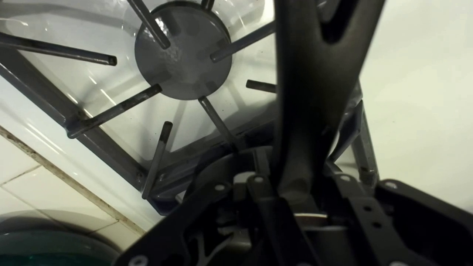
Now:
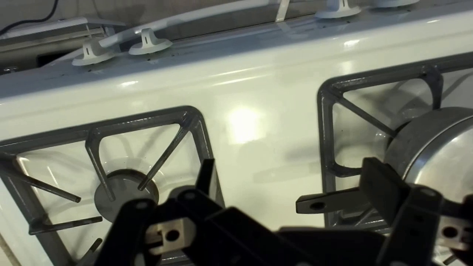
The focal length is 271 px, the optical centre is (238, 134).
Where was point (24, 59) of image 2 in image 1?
out of view
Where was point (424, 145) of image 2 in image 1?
out of view
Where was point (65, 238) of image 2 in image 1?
[121, 140]
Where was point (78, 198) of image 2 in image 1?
[112, 58]
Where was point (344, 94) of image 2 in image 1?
out of view
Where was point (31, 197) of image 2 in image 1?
[47, 87]
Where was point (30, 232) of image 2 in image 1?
[69, 136]
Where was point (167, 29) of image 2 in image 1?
out of view
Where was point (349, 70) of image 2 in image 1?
out of view
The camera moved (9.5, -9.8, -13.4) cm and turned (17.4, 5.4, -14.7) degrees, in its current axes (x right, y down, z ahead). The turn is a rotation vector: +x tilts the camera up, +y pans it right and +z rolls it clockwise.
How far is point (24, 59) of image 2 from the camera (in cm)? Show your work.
Same point in image 1: out of view, so can't triangulate
Depth by eye ~ 98.5 cm
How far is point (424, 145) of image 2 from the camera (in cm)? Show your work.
Same point in image 1: out of view, so can't triangulate
Depth by eye ~ 27.1 cm
